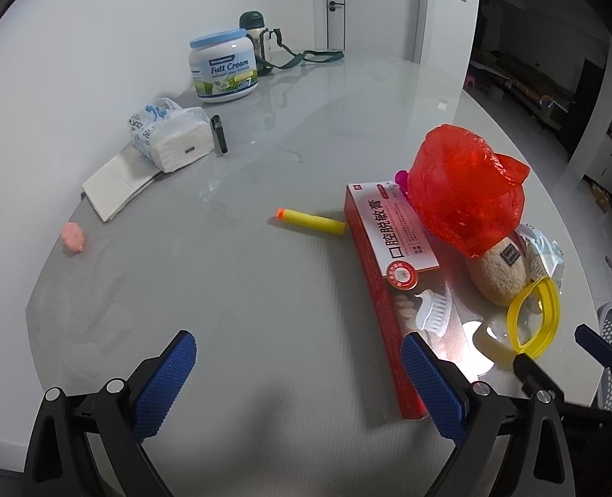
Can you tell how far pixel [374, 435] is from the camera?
approx. 0.145 m

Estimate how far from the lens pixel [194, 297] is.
approx. 0.212 m

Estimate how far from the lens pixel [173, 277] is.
approx. 0.224 m

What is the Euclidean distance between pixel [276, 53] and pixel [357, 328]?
approx. 0.787 m

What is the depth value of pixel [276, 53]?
approx. 0.608 m

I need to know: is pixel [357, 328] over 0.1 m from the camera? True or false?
true

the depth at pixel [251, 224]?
approx. 0.259 m

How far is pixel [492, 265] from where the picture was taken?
approx. 0.184 m

